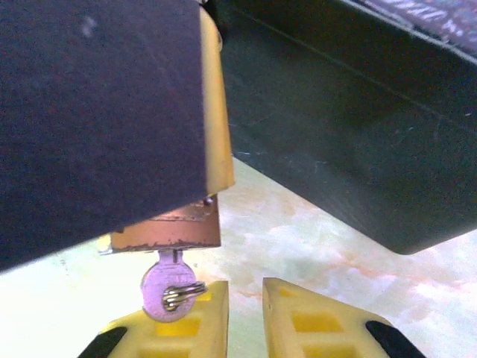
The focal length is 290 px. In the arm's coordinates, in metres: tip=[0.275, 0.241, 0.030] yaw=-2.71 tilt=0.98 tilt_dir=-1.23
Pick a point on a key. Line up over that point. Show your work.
Key: pixel (165, 287)
Spot straight below the gripper: (238, 302)
Gap right in the image ≈ -0.023 m
Gap up in the image ≈ -0.003 m
Image right, in the arm's axes = (cos(yaw), sin(yaw)) = (cos(-2.71), sin(-2.71)) = (-0.908, -0.418)
Image up, in the arm's axes = (-sin(yaw), cos(yaw)) = (0.418, -0.908)
Move = gap right · image right + gap up · image up = -0.023 · (-0.908, -0.418) + (-0.003) · (0.418, -0.908) = (0.020, 0.012) m
Target = tip + move = (0.275, 0.241) + (0.020, 0.012) = (0.295, 0.253) m
Length of the move = √(0.020² + 0.012²) = 0.023 m
Lined up to begin with (within 0.02 m)? 0.023 ≥ 0.02, so no
